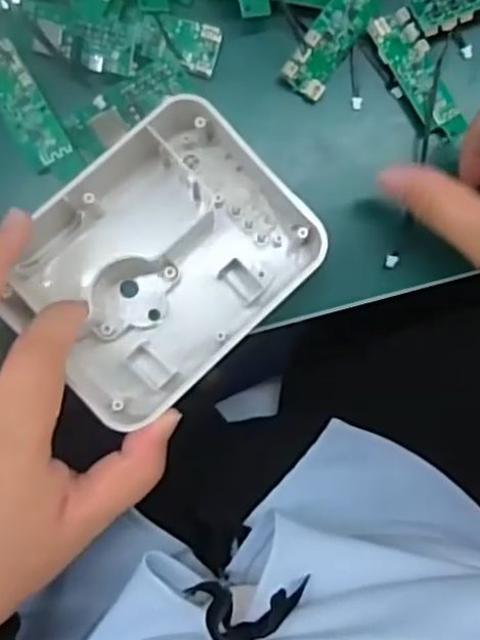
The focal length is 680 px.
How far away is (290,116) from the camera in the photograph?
0.34 m

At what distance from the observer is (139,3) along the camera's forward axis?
333 mm

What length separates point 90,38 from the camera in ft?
1.07

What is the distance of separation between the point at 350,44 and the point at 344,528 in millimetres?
249

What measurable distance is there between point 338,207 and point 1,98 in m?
0.17

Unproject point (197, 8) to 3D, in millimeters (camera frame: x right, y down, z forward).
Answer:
(-20, -155, 341)

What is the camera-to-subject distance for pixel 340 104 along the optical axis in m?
0.34

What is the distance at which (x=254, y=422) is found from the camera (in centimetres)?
56.4

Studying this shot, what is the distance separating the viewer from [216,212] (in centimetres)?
33.8

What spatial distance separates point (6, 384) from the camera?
27.2cm

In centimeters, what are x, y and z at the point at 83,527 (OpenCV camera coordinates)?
(-6.2, 8.5, 29.1)

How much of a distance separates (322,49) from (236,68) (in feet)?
0.14

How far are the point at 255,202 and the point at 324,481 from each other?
0.15 meters

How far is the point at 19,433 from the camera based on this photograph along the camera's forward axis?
0.27 metres

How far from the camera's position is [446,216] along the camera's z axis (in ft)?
0.95

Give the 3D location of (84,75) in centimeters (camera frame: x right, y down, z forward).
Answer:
(-7.2, -11.6, 33.3)
